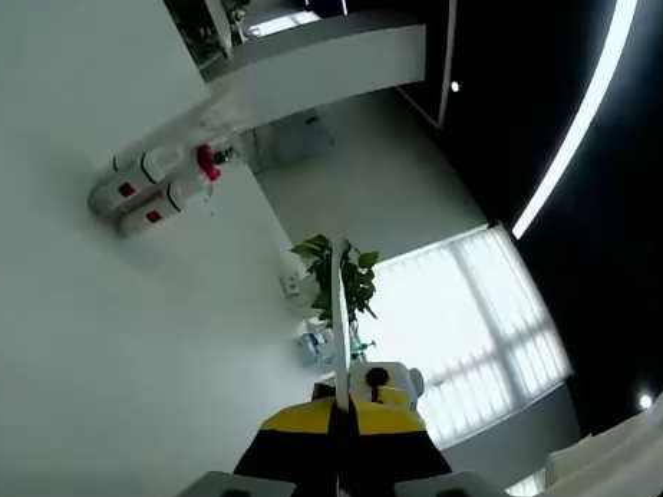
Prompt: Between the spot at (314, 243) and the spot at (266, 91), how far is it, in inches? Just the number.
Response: 77.0

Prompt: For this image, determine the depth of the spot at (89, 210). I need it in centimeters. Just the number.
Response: 23.6

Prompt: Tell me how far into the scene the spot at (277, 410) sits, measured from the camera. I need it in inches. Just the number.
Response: 21.9

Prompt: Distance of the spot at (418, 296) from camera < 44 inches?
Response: no

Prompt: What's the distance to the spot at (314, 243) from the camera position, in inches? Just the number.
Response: 47.5

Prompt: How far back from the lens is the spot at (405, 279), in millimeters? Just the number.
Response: 2636

